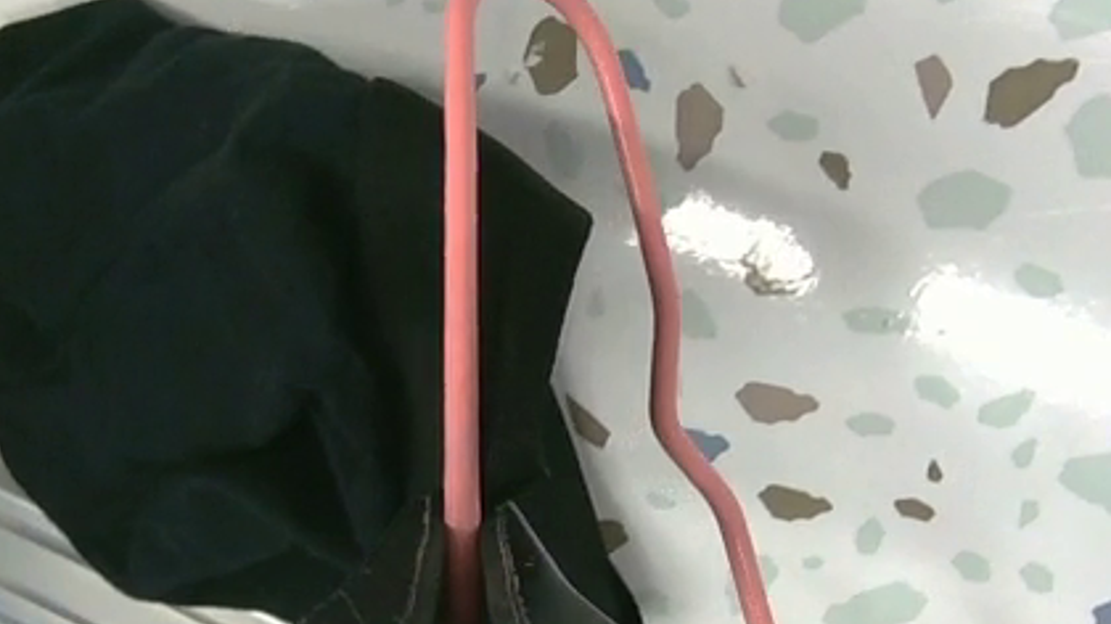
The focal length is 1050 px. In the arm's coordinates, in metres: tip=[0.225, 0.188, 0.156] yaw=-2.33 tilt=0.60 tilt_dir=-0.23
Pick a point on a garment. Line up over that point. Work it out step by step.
Garment: pixel (194, 210)
Going straight down, the gripper lands at: (646, 277)
Gap right in the picture: about -0.113 m
Gap up in the picture: about 0.019 m
Picture right, in the arm's axes = (cos(yaw), sin(yaw)) = (cos(-2.33), sin(-2.33)) = (-0.688, -0.725)
Picture up, in the arm's axes = (-sin(yaw), cos(yaw)) = (0.725, -0.688)
Move = gap right * picture right + gap up * picture up = -0.113 * (-0.688, -0.725) + 0.019 * (0.725, -0.688) = (0.092, 0.069) m
Target = tip + move = (0.225, 0.188) + (0.092, 0.069) = (0.317, 0.257) m
Distance to move = sqrt(0.092^2 + 0.069^2) = 0.115 m
Lined up already (within 0.02 m)? 0.115 >= 0.02, so no
